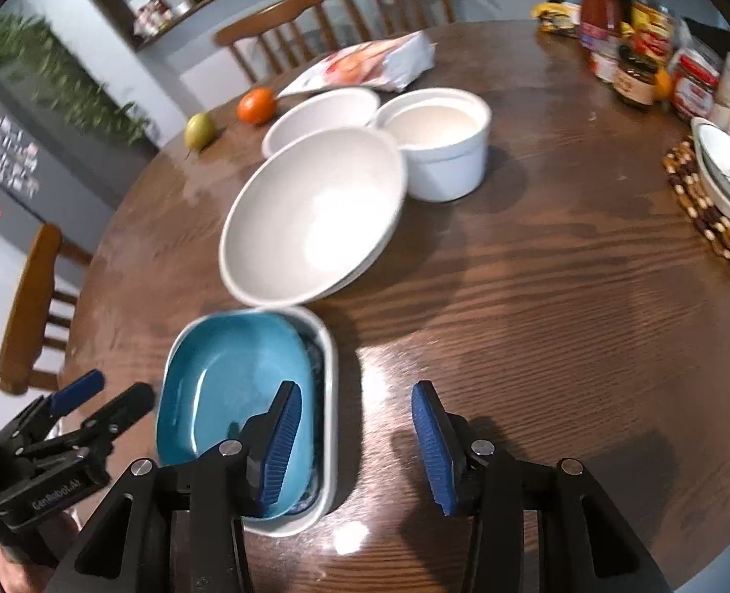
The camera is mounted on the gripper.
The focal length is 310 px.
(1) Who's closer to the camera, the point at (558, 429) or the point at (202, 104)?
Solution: The point at (558, 429)
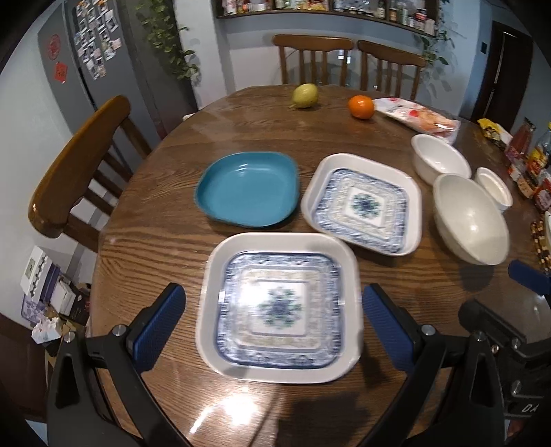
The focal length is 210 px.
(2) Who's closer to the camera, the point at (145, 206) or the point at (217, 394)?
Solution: The point at (217, 394)
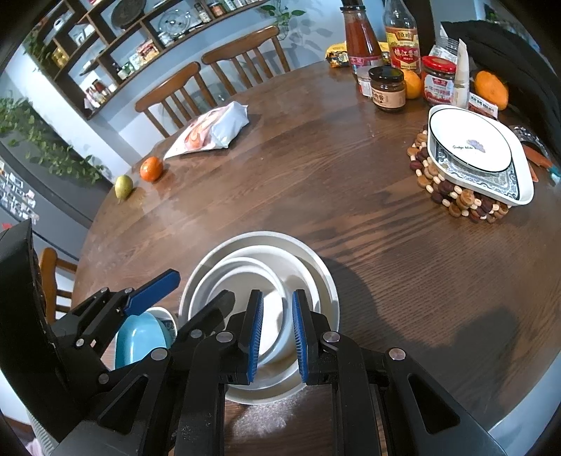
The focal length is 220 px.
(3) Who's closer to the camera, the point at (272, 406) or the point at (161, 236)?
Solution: The point at (272, 406)
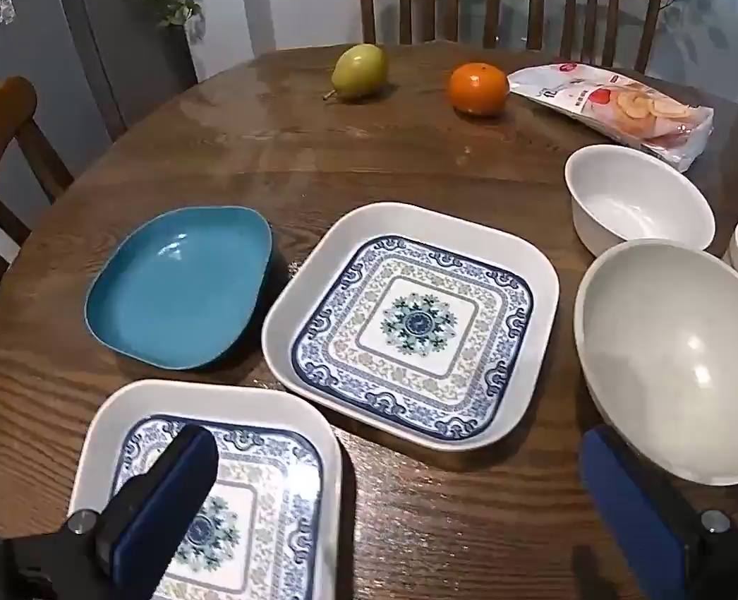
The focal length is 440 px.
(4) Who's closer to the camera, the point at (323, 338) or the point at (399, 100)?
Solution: The point at (323, 338)
